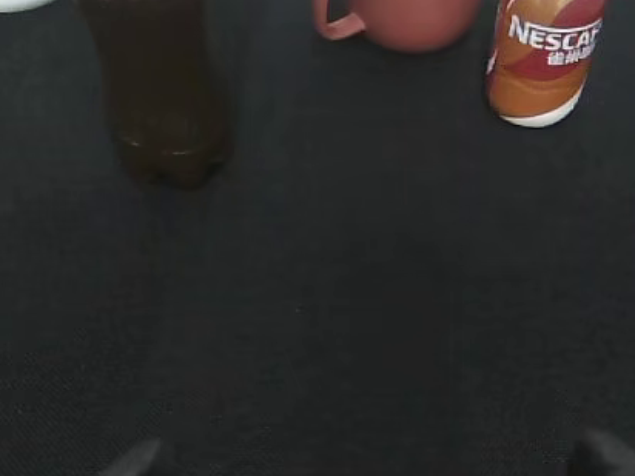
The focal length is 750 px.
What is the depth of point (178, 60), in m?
0.307
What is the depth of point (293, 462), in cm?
27.1
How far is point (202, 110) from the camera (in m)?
0.330
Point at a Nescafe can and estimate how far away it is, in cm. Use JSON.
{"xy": [547, 57], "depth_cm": 35.0}
